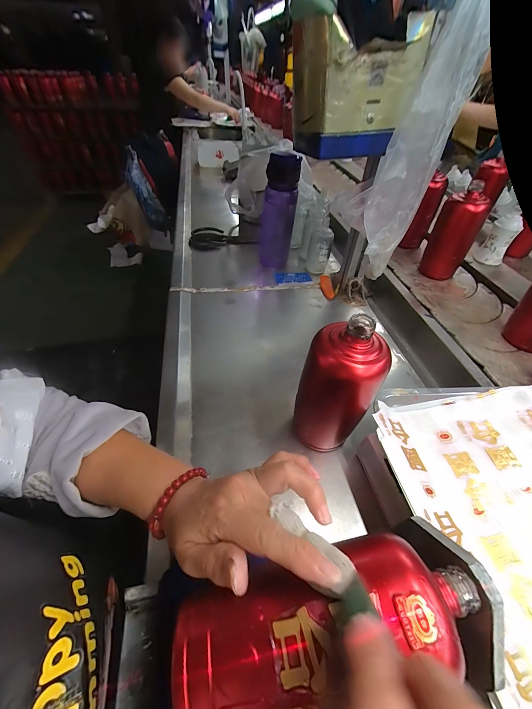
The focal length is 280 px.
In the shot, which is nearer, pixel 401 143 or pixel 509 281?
pixel 401 143

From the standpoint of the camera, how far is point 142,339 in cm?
102.1

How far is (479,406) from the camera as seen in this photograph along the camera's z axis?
0.374 m

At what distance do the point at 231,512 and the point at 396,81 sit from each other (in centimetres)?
52.8

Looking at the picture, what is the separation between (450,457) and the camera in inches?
12.92

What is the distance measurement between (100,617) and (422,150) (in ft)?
1.987

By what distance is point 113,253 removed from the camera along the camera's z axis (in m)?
1.957

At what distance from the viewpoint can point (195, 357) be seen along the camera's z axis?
0.782 meters

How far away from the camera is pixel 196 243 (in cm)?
76.8

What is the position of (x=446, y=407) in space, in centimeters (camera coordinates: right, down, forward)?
(23.7, 7.0, 37.3)

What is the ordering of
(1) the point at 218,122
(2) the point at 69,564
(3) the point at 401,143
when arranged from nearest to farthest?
(2) the point at 69,564 < (3) the point at 401,143 < (1) the point at 218,122

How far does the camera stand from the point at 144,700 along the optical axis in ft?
0.681

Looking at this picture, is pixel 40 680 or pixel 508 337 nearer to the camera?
pixel 40 680

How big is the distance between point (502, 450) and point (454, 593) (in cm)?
22.3

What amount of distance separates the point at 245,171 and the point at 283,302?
35.5cm

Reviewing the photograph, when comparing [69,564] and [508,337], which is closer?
[69,564]

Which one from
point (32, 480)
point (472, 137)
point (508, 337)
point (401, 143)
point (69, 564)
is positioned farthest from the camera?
point (472, 137)

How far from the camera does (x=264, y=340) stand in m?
0.793

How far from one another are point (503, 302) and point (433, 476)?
0.495 m

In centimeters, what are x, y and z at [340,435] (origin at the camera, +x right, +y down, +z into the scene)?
(9.3, 10.0, 35.2)

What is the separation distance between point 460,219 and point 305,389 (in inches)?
20.51

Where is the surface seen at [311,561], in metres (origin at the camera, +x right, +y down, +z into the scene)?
(0.026, 0.117, 0.160)

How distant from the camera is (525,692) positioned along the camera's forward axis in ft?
0.659
